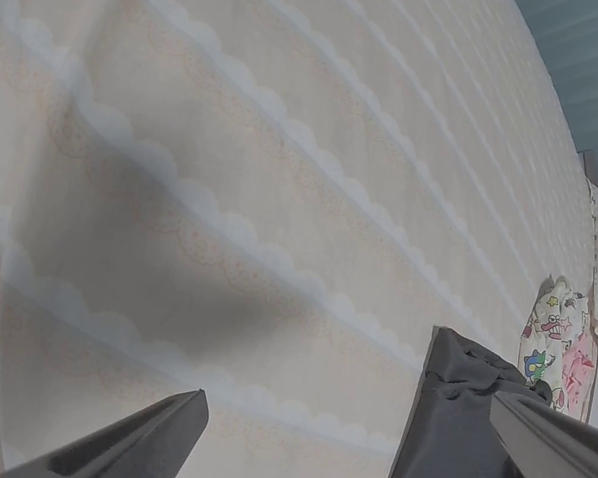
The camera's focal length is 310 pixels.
If I'm looking through this camera, how far away is the spot at pixel 570,220, in m? Round it. Answer in a sentence. Answer: Seen from the camera, the spot at pixel 570,220 lies at a depth of 0.70 metres.
Which is at a greater distance from the camera, the spot at pixel 158,285 or the spot at pixel 437,282? Answer in a sentence. Answer: Looking at the spot at pixel 158,285 and the spot at pixel 437,282, the one further back is the spot at pixel 437,282.
Tell me if the spot at pixel 472,57 is nearer to the camera than 0.78 metres. (Y/N) Answer: Y.
What's the camera depth reading for the spot at pixel 363,179, in m? Round it. Answer in a sentence. Answer: The spot at pixel 363,179 is at a depth of 0.23 metres.
